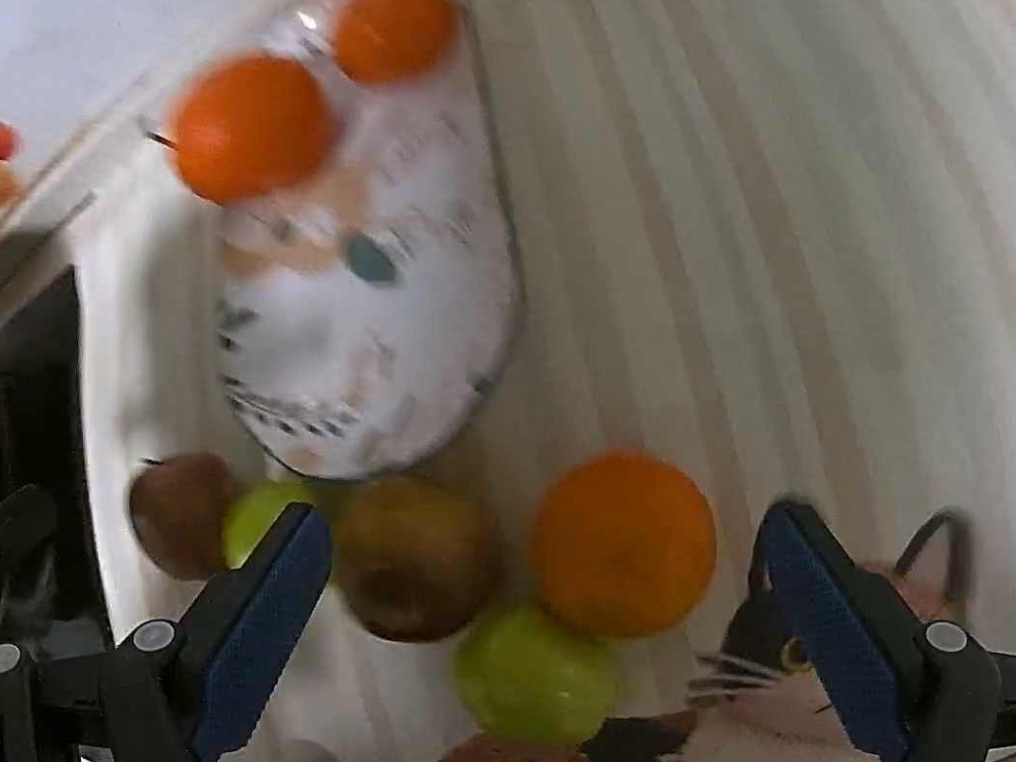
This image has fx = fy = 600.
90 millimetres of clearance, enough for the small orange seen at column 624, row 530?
yes
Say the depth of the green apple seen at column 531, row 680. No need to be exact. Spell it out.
one hundred eighty-three millimetres
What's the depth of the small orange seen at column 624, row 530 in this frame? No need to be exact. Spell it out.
one hundred eighty-seven millimetres
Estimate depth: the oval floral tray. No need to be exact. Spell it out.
two hundred sixty-eight millimetres
